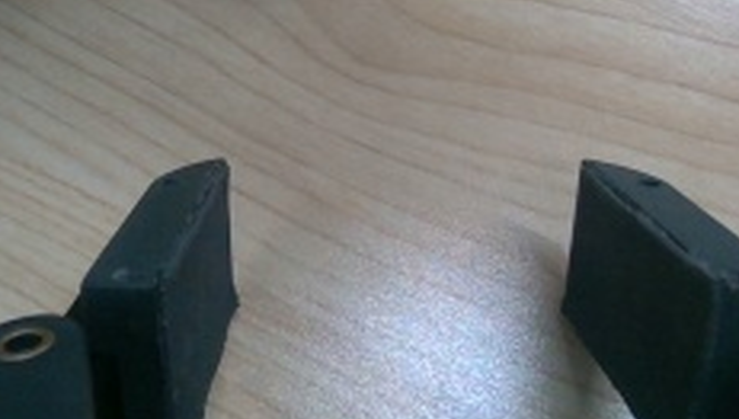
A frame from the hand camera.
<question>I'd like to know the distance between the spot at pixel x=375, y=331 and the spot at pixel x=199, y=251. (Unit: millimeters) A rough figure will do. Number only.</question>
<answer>38</answer>
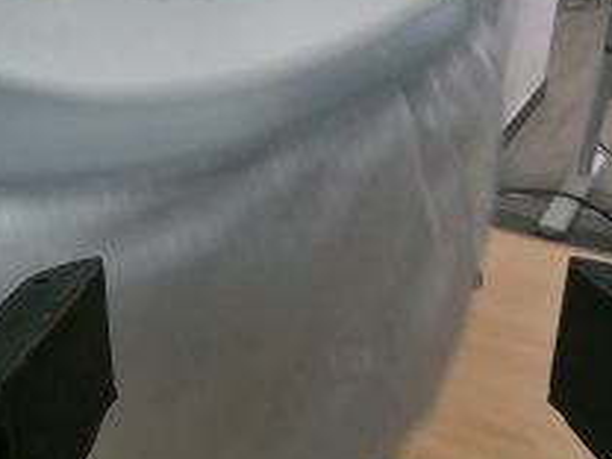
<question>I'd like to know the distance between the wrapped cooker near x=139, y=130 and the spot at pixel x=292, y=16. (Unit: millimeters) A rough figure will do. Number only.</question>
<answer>79</answer>
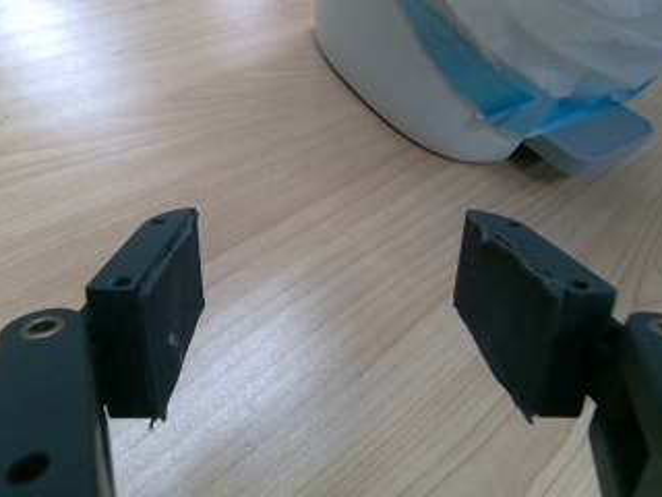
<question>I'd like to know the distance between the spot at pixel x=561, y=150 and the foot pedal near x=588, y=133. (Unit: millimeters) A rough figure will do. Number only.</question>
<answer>22</answer>
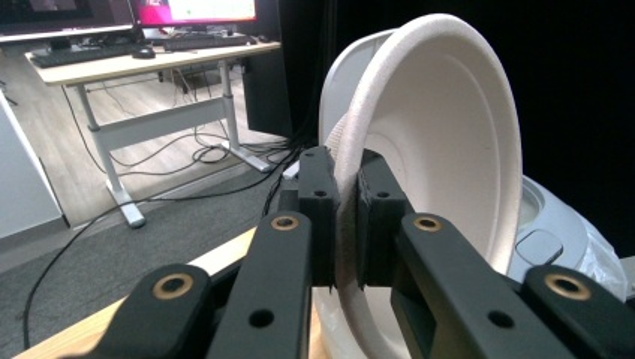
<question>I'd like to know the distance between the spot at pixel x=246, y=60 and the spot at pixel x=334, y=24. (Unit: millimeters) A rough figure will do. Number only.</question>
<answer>732</answer>
